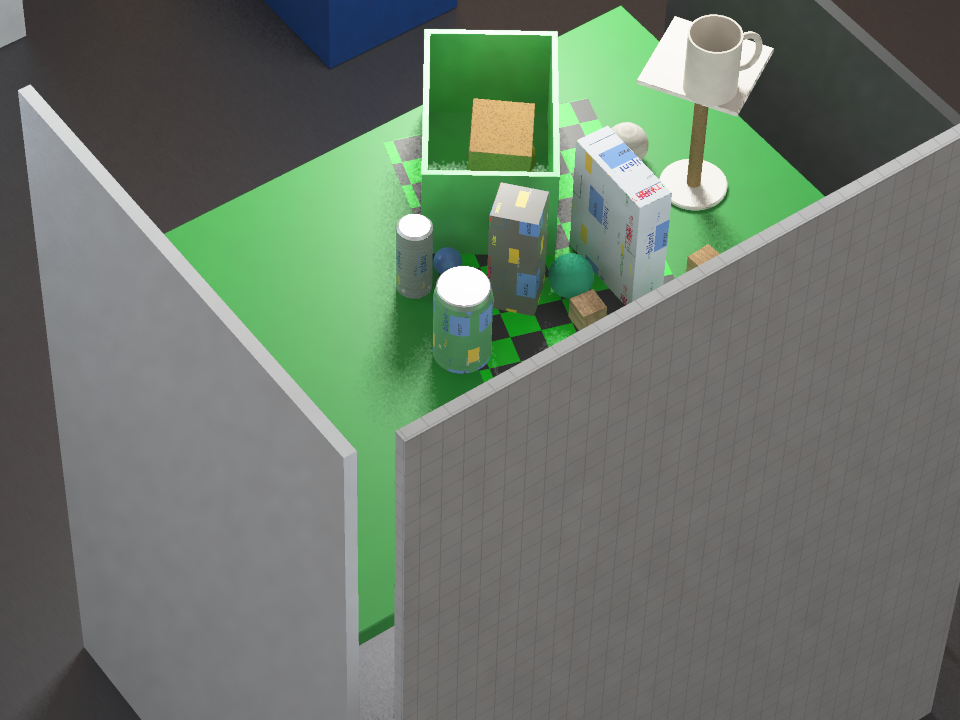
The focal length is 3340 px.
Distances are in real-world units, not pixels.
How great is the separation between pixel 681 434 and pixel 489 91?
2.997 ft

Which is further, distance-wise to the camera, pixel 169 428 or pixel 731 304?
pixel 169 428

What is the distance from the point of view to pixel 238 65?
6468 millimetres

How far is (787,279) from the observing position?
168.67 inches

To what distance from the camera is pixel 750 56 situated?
4.859m

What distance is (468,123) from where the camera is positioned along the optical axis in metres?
5.116

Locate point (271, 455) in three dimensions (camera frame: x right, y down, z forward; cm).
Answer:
(-27.4, 12.5, 438.4)

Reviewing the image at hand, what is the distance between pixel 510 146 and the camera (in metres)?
4.923

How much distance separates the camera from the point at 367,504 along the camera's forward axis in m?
4.639

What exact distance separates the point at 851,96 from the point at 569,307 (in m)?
0.575

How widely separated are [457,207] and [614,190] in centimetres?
25.3

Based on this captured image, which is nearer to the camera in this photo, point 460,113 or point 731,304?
point 731,304

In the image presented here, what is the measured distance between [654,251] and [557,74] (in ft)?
1.097

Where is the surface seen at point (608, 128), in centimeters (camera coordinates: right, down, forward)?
(18.5, -33.4, 480.8)

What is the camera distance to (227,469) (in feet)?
14.949

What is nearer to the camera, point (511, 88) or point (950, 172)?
point (950, 172)

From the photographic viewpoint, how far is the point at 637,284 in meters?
4.838
